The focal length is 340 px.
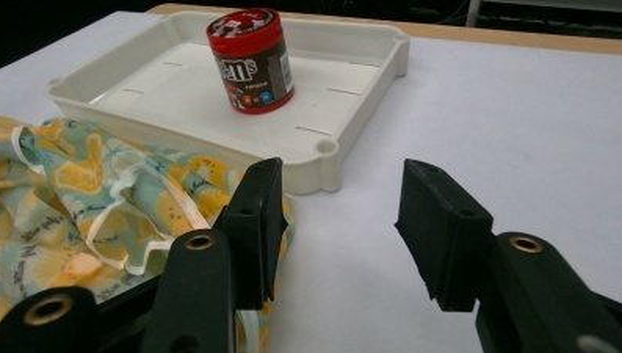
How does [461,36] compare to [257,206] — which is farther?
[461,36]

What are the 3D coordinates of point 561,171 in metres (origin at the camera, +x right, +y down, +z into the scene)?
(0.170, -0.003, 0.228)

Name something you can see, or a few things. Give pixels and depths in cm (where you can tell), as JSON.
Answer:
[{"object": "jar", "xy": [249, 60], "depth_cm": 27.9}, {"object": "cloth", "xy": [82, 204], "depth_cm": 18.6}, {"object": "tray", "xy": [350, 104]}]

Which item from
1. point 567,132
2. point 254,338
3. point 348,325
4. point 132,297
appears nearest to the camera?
point 132,297

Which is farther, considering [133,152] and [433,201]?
[133,152]

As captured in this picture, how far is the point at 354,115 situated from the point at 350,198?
0.197 ft

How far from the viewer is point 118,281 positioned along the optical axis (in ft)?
0.557

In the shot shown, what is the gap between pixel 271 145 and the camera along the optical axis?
286 millimetres

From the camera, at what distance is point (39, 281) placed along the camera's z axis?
170 mm

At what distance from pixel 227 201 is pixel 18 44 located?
2.699 feet

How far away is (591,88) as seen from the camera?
0.284 meters

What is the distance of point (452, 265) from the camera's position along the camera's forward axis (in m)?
0.077

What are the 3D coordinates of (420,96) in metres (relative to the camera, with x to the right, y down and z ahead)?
(0.100, -0.073, 0.309)

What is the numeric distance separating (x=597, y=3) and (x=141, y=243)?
6.087ft

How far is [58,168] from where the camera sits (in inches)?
8.55

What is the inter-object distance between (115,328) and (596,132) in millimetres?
315

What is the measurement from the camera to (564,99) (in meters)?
0.279

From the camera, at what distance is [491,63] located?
1.089 ft
